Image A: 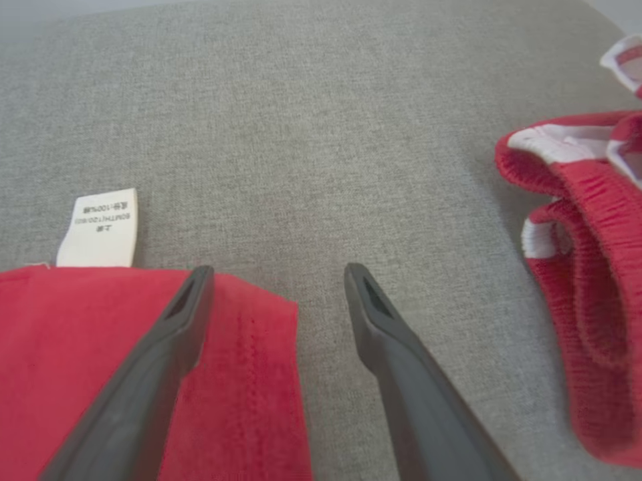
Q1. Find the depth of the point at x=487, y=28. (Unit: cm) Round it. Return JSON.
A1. {"estimate_cm": 22}

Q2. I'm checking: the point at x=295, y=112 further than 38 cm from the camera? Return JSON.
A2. {"estimate": false}

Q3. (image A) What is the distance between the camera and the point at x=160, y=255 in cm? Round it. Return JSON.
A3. {"estimate_cm": 12}

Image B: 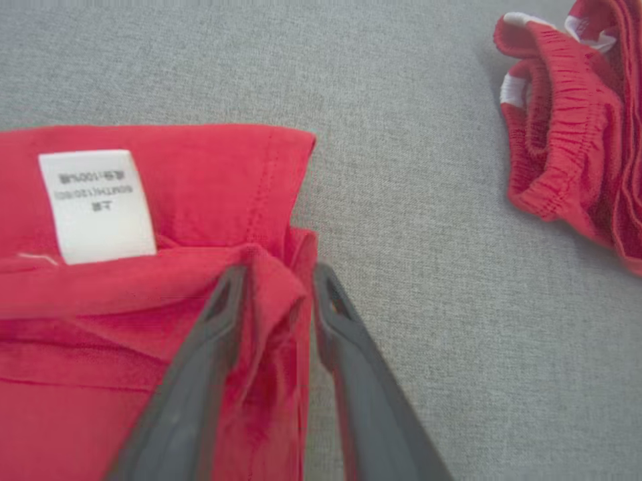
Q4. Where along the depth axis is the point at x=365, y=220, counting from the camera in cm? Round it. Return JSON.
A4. {"estimate_cm": 16}

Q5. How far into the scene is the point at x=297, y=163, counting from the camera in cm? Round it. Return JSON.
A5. {"estimate_cm": 13}

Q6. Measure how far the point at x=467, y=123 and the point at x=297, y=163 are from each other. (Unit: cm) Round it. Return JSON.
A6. {"estimate_cm": 12}

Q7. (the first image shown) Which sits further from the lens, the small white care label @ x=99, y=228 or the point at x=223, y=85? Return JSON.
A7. {"estimate": "point at x=223, y=85"}

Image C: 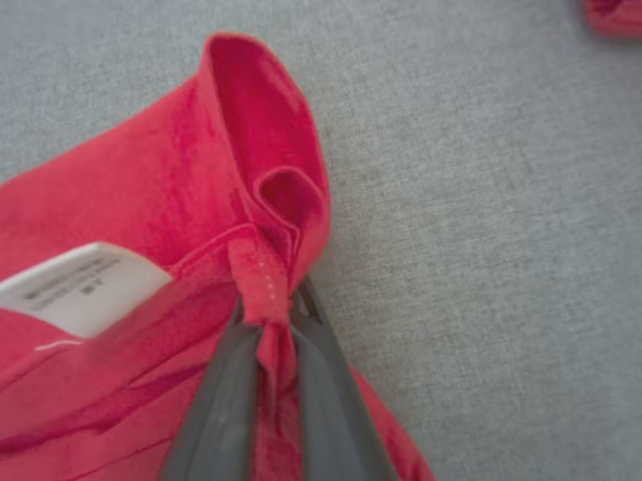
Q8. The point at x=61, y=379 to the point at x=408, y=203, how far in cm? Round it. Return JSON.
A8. {"estimate_cm": 13}

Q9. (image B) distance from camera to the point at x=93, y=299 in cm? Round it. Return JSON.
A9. {"estimate_cm": 10}

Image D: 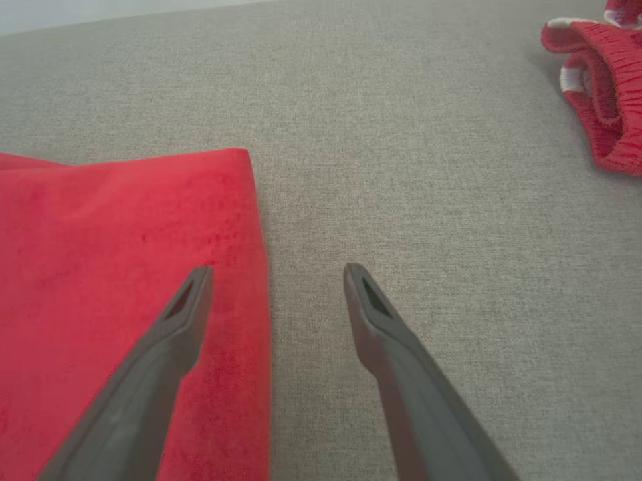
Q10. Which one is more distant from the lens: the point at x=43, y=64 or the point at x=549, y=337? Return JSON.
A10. {"estimate": "point at x=43, y=64"}

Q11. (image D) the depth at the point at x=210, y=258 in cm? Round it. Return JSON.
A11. {"estimate_cm": 14}

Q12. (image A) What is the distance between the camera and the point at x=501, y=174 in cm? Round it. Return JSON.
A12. {"estimate_cm": 14}

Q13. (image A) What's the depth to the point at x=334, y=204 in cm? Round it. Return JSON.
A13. {"estimate_cm": 14}

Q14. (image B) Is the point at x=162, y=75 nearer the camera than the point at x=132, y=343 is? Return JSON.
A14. {"estimate": false}

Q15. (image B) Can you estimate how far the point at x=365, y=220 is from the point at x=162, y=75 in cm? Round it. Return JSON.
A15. {"estimate_cm": 12}

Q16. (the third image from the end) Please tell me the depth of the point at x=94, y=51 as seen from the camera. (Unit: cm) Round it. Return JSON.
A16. {"estimate_cm": 16}

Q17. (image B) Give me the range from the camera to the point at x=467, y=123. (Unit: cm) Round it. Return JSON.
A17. {"estimate_cm": 19}

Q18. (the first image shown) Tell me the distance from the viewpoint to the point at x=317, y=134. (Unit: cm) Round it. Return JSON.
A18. {"estimate_cm": 16}

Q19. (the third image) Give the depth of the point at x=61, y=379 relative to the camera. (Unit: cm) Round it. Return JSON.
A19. {"estimate_cm": 10}

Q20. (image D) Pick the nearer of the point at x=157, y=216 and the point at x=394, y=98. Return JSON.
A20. {"estimate": "point at x=157, y=216"}

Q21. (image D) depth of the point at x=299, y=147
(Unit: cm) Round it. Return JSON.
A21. {"estimate_cm": 21}

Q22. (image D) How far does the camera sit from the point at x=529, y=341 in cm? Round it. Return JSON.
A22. {"estimate_cm": 15}

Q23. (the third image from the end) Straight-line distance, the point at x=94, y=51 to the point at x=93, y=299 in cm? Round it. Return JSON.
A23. {"estimate_cm": 13}

